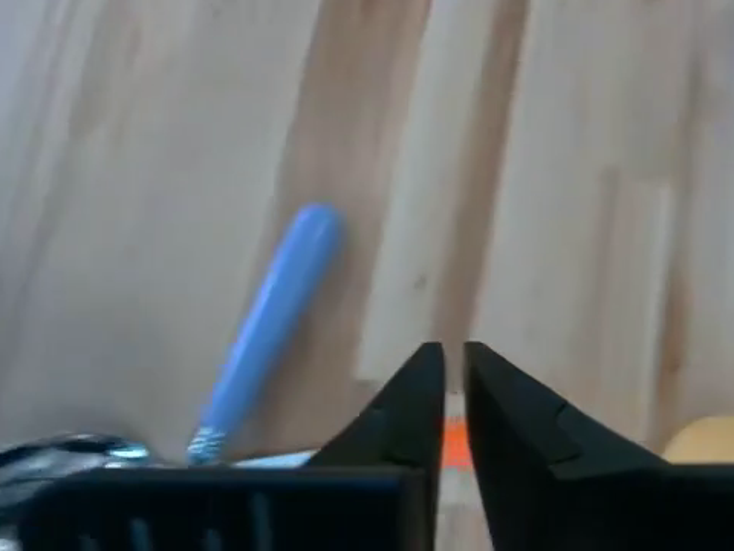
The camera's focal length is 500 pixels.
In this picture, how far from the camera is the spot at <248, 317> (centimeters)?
About 17.7 centimeters
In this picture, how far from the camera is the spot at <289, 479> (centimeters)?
About 3.5 centimeters
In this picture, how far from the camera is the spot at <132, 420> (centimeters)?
About 17.0 centimeters
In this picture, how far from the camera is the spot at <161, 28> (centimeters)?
About 18.7 centimeters
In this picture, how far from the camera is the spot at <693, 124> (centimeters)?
About 22.6 centimeters
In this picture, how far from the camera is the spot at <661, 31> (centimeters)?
About 22.9 centimeters
